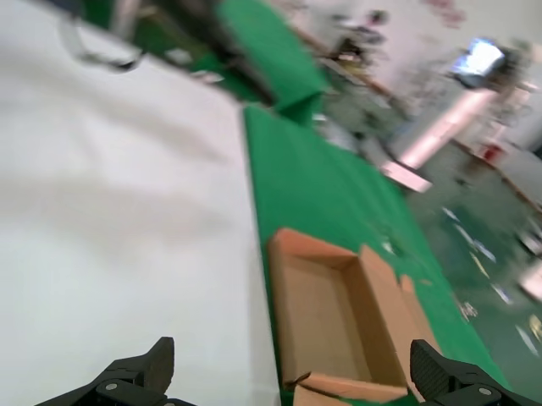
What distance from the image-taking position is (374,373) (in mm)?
497

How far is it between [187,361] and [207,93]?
58.2 cm

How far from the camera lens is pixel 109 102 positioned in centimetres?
53.3

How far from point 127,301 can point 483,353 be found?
2.602 feet

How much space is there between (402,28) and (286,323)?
493.8cm

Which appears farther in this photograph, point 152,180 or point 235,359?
point 152,180

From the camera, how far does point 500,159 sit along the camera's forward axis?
4.525m

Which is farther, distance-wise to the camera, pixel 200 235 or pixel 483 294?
pixel 483 294

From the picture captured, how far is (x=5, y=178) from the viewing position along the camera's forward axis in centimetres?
35.3

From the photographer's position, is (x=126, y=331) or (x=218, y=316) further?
(x=218, y=316)

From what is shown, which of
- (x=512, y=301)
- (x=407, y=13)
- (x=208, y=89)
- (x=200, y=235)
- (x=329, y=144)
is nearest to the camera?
(x=200, y=235)

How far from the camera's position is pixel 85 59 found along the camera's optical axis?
569 millimetres

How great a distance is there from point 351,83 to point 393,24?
0.881 m

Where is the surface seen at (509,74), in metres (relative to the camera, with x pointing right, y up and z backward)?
(2.217, 1.231, -3.073)

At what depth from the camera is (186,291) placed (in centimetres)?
40.4

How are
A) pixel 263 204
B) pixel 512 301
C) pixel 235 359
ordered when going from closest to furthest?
1. pixel 235 359
2. pixel 263 204
3. pixel 512 301

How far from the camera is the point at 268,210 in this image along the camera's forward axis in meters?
0.615

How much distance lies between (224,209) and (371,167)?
701 mm

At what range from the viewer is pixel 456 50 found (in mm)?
4424

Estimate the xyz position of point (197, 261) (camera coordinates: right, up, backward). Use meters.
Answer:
(-0.100, -0.075, -0.442)

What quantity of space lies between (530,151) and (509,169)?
0.321 metres

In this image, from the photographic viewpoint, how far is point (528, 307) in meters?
2.959

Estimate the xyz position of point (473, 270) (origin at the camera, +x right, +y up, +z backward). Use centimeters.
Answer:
(172.1, -55.9, -281.7)
